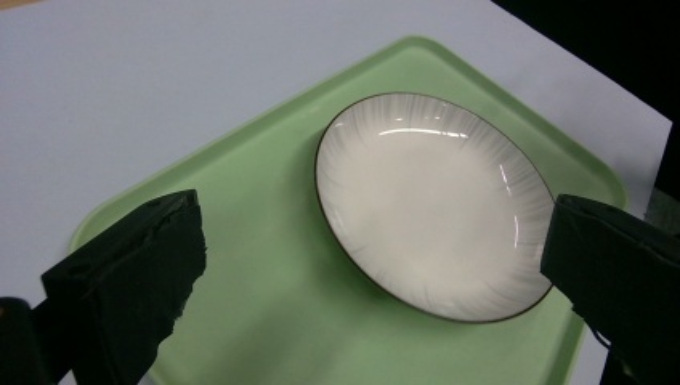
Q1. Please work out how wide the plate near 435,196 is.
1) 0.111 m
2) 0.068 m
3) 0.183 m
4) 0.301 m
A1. 3

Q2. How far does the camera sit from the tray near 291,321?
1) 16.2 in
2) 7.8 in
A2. 2

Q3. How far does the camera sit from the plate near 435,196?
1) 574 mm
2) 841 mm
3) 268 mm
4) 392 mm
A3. 3

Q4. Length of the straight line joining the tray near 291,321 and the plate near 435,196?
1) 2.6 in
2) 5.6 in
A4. 2

